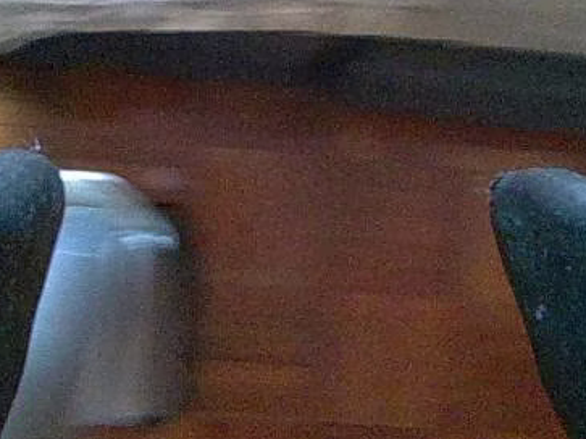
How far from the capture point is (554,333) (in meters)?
0.09

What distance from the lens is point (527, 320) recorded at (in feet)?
0.32

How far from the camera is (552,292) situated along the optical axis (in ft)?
0.28

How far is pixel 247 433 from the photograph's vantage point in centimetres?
92.3

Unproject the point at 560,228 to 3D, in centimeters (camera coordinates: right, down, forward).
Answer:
(3.3, 0.1, 8.3)

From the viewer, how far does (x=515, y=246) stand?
0.319ft

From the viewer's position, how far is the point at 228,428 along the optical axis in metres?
0.92

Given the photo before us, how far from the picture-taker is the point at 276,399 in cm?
92.0

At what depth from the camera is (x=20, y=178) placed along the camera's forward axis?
84mm

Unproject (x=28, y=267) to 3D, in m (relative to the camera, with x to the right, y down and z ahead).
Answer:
(-0.033, 0.006, 0.080)

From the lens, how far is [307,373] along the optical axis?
3.011ft

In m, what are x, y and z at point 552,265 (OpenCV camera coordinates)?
(0.033, 0.006, 0.085)
